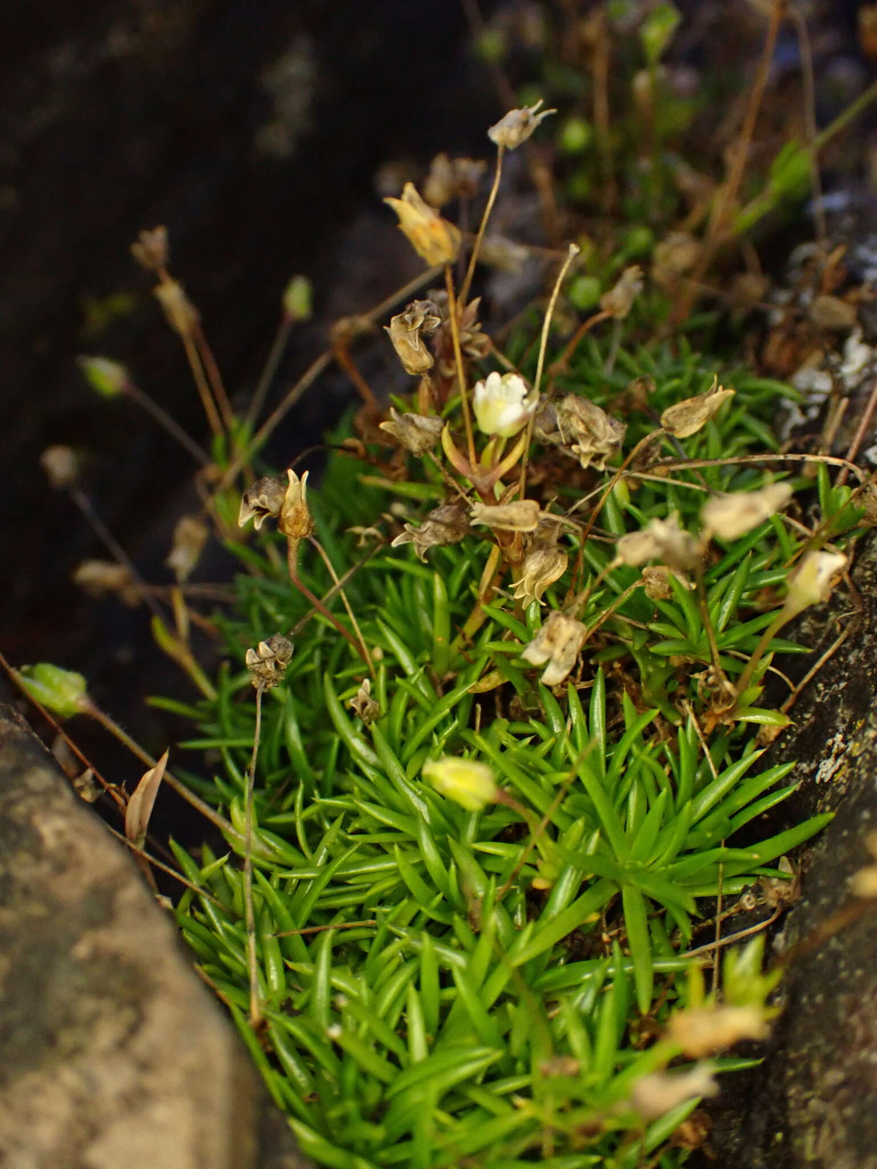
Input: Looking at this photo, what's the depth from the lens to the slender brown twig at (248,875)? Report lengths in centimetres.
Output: 7.9 centimeters.
